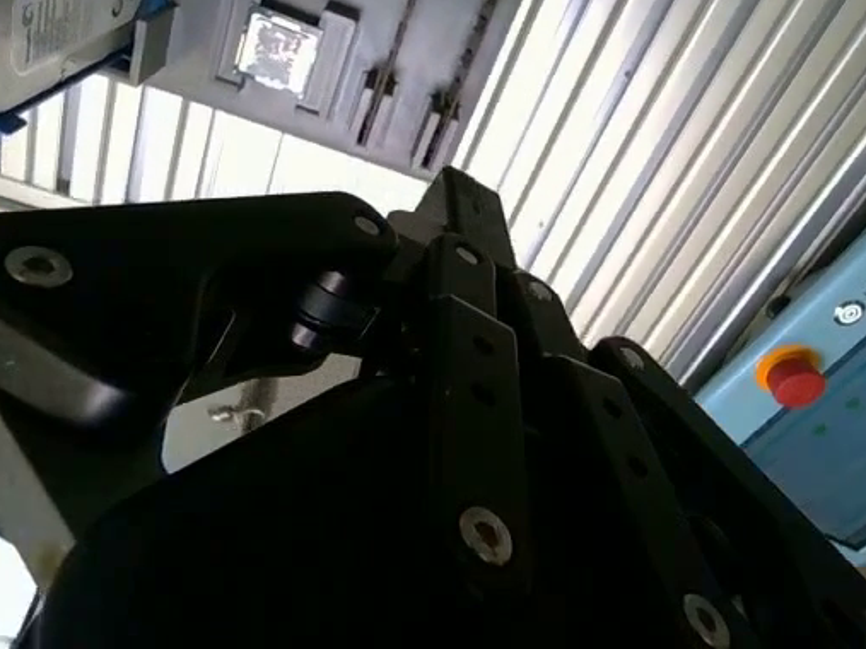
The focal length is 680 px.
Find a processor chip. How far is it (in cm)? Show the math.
Location: (279, 46)
Edge pixels: (241, 39), (314, 63)
Size in pixels = sqrt((314 - 241)**2 + (63 - 39)**2) = 77 px
Real size ~ 3.7 cm
Distance from the camera = focal length * real size / size in pixels = 680 * 3.7 / 77 = 32.7 cm
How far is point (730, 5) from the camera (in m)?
0.335
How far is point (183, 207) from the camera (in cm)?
9.3
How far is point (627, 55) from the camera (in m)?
0.349
